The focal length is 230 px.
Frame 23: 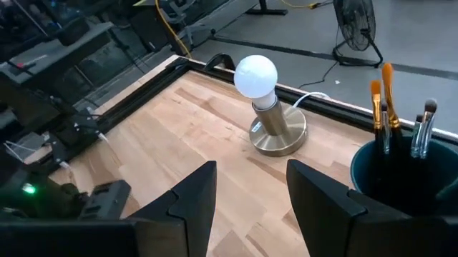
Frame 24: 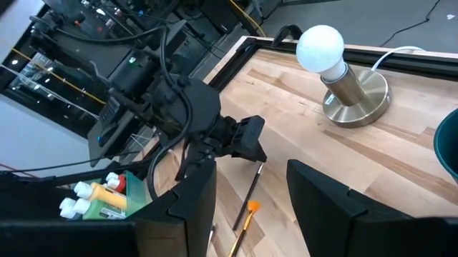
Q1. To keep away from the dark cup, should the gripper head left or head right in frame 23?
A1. left

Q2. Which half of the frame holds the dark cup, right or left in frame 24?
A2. right

